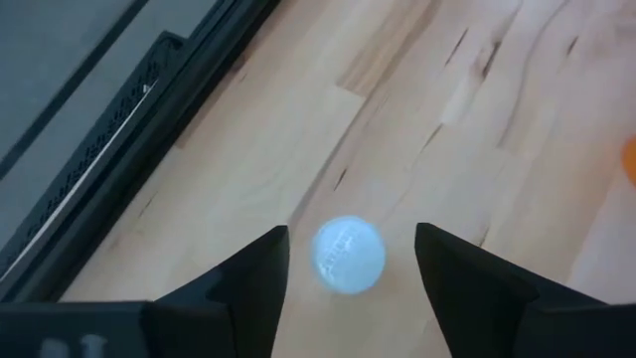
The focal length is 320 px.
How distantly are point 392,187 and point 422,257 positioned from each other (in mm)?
83

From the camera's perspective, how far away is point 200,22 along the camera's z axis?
22.4cm

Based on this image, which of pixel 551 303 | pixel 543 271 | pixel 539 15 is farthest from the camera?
pixel 539 15

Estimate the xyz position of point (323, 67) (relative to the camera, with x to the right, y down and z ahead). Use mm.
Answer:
(1, -74, 208)

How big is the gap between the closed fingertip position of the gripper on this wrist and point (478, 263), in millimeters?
45

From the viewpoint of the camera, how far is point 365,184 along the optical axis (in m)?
0.181

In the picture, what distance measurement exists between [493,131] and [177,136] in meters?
0.193

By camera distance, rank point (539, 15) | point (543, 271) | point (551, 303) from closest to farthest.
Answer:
point (551, 303) → point (543, 271) → point (539, 15)

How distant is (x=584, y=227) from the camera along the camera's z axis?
0.508ft

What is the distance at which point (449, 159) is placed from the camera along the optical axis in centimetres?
17.6

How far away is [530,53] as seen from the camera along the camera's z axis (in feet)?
0.611

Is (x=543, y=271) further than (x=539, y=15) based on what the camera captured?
No

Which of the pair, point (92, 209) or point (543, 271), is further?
point (92, 209)

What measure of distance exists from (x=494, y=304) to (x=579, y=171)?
143 mm

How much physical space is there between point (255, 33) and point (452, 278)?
0.210m

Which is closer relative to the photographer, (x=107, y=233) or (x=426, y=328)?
(x=426, y=328)

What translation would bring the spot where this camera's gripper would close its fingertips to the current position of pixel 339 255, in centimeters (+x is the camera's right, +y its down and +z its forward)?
(-0.4, 0.6, 0.2)

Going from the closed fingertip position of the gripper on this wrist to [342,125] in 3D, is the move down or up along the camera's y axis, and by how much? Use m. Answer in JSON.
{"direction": "up", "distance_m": 0.053}

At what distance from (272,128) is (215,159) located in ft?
0.135

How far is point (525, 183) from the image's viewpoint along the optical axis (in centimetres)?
16.6

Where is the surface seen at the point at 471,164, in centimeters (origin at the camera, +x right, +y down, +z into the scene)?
(8.1, -1.0, 17.4)

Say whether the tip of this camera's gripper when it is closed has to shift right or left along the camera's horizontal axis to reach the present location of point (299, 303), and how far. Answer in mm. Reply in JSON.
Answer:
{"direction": "left", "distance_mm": 21}

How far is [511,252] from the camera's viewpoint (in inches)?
6.21

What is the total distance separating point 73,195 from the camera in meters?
0.199

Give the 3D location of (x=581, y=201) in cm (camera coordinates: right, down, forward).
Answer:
(13.0, 1.0, 15.9)

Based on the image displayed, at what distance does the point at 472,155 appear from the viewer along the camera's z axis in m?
0.175

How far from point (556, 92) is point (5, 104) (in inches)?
63.94
